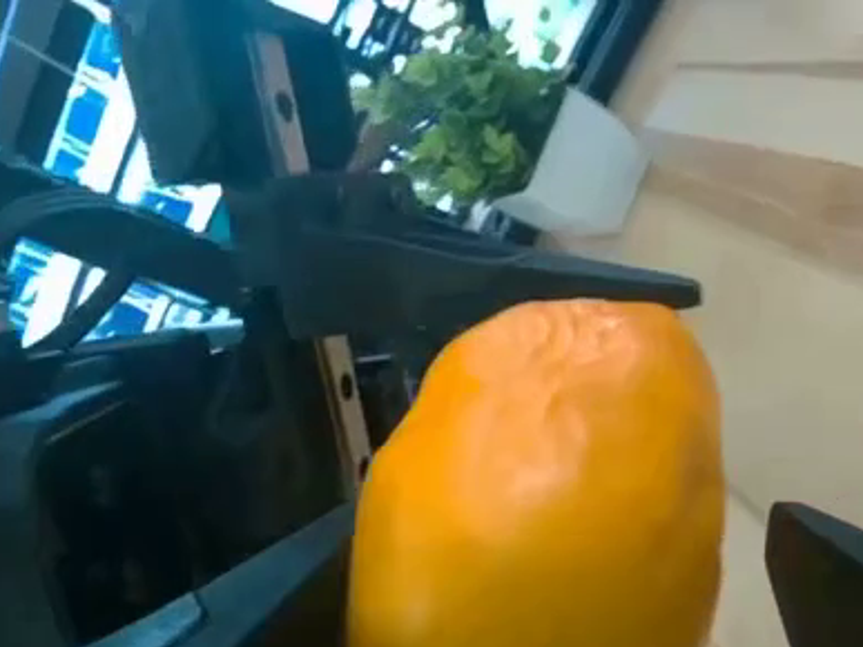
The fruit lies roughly 3.8 cm from the fingertips.
